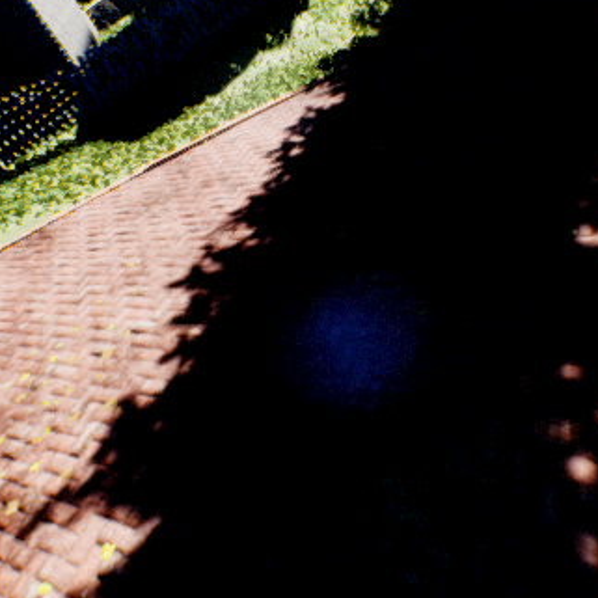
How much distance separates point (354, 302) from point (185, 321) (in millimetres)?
1785

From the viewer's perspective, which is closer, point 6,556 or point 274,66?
point 6,556

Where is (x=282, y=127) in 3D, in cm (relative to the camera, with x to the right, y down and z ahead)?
(-27, -270, 891)

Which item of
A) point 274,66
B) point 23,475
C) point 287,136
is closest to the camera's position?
point 23,475

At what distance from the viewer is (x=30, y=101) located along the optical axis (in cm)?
1249

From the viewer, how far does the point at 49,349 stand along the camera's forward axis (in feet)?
21.7

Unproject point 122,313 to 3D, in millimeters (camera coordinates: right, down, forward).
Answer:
(-1920, 106, 6534)

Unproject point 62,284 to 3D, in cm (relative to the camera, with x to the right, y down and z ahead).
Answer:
(-306, -25, 773)

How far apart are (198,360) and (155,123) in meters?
7.83

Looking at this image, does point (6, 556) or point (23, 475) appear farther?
point (23, 475)

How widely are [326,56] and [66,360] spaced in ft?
25.2

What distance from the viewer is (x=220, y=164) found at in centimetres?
871

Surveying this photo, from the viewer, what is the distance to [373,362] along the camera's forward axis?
458 centimetres

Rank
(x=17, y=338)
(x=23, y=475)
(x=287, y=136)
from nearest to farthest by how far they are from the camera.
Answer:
1. (x=23, y=475)
2. (x=17, y=338)
3. (x=287, y=136)

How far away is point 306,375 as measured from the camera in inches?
187

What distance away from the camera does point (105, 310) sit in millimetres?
6736

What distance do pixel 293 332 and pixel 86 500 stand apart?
201cm

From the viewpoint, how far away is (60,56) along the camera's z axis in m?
14.8

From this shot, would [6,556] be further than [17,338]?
No

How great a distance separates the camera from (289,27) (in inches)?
479

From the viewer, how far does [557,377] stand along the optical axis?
12.7 feet

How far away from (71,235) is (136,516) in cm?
562

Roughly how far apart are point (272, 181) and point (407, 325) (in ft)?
11.6
